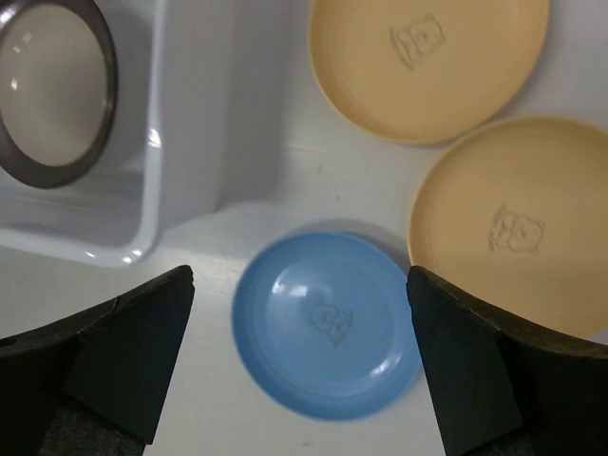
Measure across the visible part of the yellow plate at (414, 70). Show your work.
Physical span ~ 18.5 cm
Edge pixels: (314, 71), (530, 71)
Span in pixels = 530 - 314 = 216 px
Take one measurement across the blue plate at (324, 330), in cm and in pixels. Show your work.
Physical span ~ 19.7 cm
Edge pixels: (306, 235), (340, 419)
Span in pixels = sqrt((340 - 306)**2 + (419 - 235)**2) = 187 px
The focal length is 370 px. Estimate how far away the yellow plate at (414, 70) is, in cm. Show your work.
Distance from the camera = focal length * physical span / span in pixels = 370 * 18.5 / 216 = 31.7 cm
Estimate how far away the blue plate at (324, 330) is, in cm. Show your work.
Distance from the camera = focal length * physical span / span in pixels = 370 * 19.7 / 187 = 39.0 cm
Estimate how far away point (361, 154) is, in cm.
36.9
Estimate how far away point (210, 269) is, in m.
0.43
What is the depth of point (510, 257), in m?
0.34
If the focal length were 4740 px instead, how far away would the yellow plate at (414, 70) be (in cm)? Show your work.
Distance from the camera = focal length * physical span / span in pixels = 4740 * 18.5 / 216 = 406.0 cm
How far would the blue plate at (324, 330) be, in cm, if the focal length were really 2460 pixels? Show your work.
Distance from the camera = focal length * physical span / span in pixels = 2460 * 19.7 / 187 = 259.2 cm
